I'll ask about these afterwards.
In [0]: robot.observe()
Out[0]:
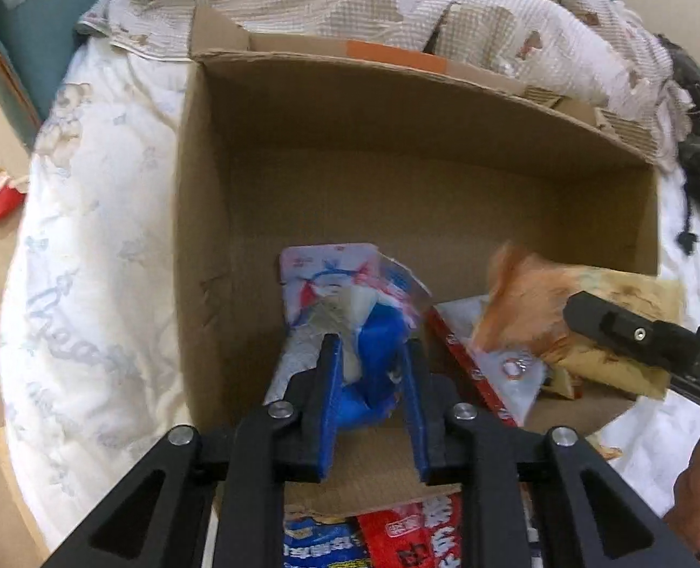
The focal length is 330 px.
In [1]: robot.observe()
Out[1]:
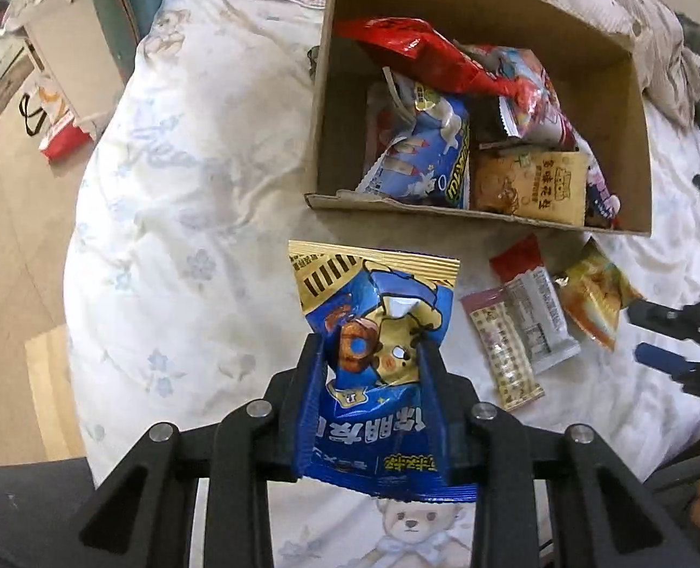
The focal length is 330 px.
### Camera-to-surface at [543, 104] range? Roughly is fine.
about 190 mm

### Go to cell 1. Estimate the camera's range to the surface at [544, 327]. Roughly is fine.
about 223 mm

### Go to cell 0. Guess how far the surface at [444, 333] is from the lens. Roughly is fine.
about 220 mm

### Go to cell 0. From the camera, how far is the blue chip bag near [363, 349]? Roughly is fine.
about 129 mm

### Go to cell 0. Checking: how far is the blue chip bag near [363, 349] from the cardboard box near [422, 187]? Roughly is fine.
about 133 mm

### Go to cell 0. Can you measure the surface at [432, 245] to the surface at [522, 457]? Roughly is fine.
about 172 mm

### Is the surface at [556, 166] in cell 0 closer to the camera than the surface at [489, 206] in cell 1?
yes

